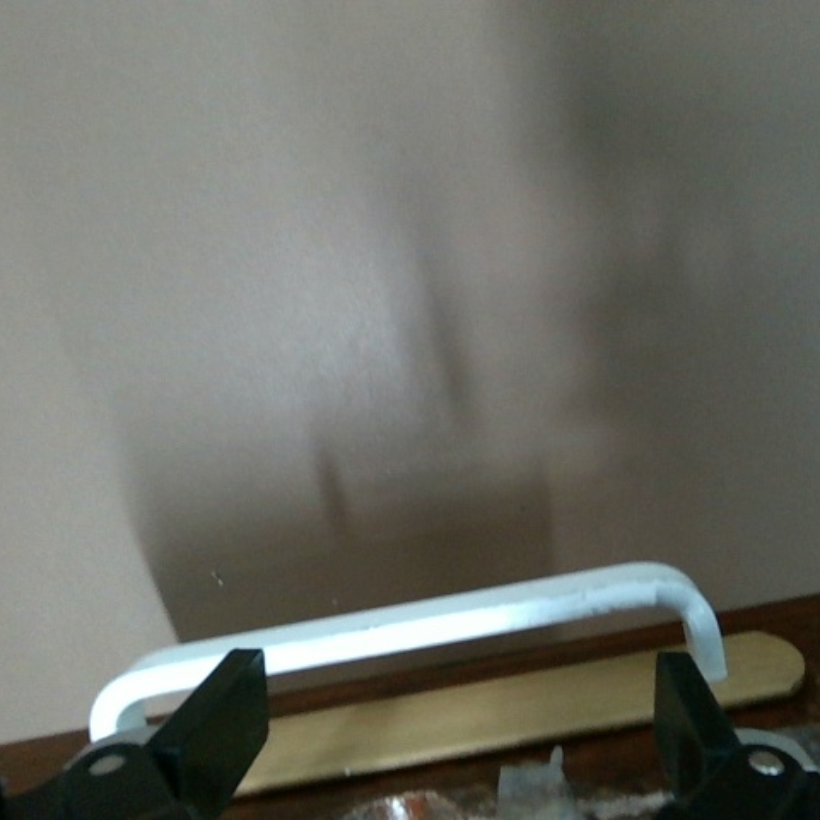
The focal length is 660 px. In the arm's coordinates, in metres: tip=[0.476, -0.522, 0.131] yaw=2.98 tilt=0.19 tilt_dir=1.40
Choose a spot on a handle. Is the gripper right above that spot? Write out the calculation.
Handle: pixel (467, 620)
Going straight down, the gripper lands at: (464, 644)
Error right in the image ~ 0.001 m
Error up in the image ~ 0.007 m
Image right, in the arm's axes = (cos(yaw), sin(yaw)) = (cos(2.98), sin(2.98)) = (-0.987, 0.161)
Image up, in the arm's axes = (-sin(yaw), cos(yaw)) = (-0.161, -0.987)
Move = error right * image right + error up * image up = 0.001 * (-0.987, 0.161) + 0.007 * (-0.161, -0.987) = (-0.002, -0.007) m
Goal = tip + move = (0.476, -0.522) + (-0.002, -0.007) = (0.474, -0.529) m
Distance to move = sqrt((-0.002)**2 + (-0.007)**2) = 0.007 m
Lined up (within 0.02 m)? 0.007 < 0.02, so yes
